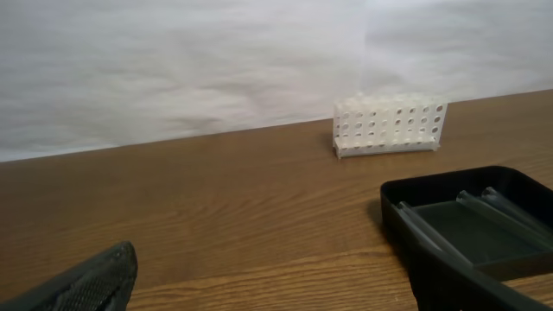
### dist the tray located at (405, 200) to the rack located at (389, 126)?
16 centimeters

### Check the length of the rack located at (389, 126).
19 centimeters

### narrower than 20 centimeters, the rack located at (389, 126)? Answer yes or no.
yes

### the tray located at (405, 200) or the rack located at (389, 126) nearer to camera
the tray

